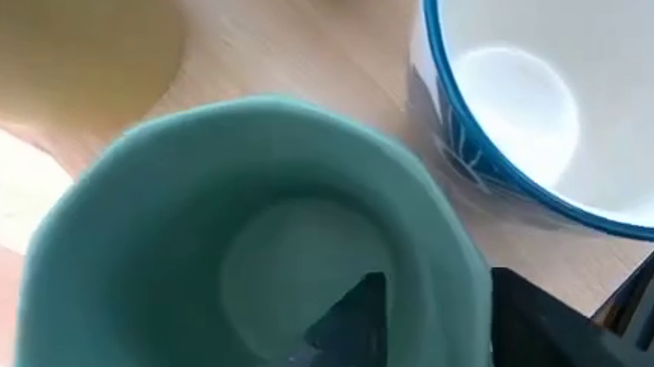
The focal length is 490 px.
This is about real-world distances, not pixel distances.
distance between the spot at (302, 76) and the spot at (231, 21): 3.6 centimeters
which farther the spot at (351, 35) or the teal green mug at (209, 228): the spot at (351, 35)
